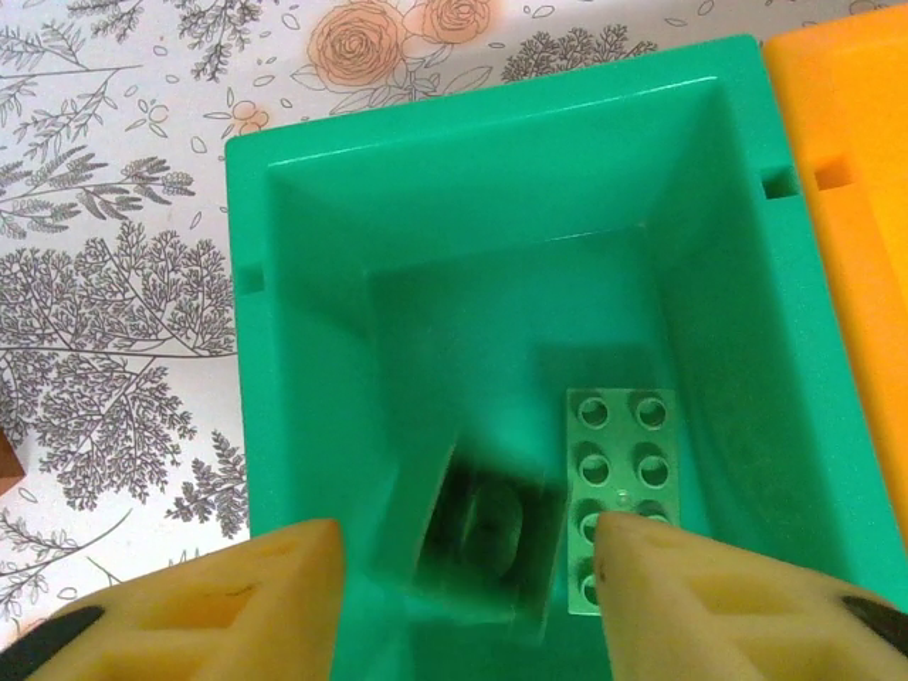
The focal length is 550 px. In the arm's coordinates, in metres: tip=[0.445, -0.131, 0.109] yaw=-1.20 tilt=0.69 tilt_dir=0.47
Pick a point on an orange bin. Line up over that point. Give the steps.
Orange bin: at (840, 71)
Going straight down, the gripper lands at: (491, 509)
Offset right in the picture ≈ 0.079 m
Offset up in the picture ≈ 0.092 m
Picture right, in the arm's axes = (cos(yaw), sin(yaw)) = (cos(-1.20), sin(-1.20)) = (0.362, -0.932)
Picture up, in the arm's axes = (-sin(yaw), cos(yaw)) = (0.932, 0.362)
Move = offset right × picture right + offset up × picture up = 0.079 × (0.362, -0.932) + 0.092 × (0.932, 0.362) = (0.114, -0.040) m
Target = tip + move = (0.445, -0.131) + (0.114, -0.040) = (0.559, -0.171) m
Distance to move = √(0.114² + (-0.040)²) = 0.121 m
Already lined up (within 0.02 m)? 0.121 ≥ 0.02, so no
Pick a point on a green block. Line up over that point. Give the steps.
Green block: at (622, 432)
Going straight down, the gripper lands at: (491, 509)
Offset right in the picture ≈ 0.039 m
Offset up in the picture ≈ 0.022 m
Picture right, in the arm's axes = (cos(yaw), sin(yaw)) = (cos(-1.20), sin(-1.20)) = (0.362, -0.932)
Picture up, in the arm's axes = (-sin(yaw), cos(yaw)) = (0.932, 0.362)
Move = offset right × picture right + offset up × picture up = 0.039 × (0.362, -0.932) + 0.022 × (0.932, 0.362) = (0.035, -0.028) m
Target = tip + move = (0.445, -0.131) + (0.035, -0.028) = (0.480, -0.159) m
Distance to move = √(0.035² + (-0.028)²) = 0.045 m
Already lined up (within 0.02 m)? 0.045 ≥ 0.02, so no
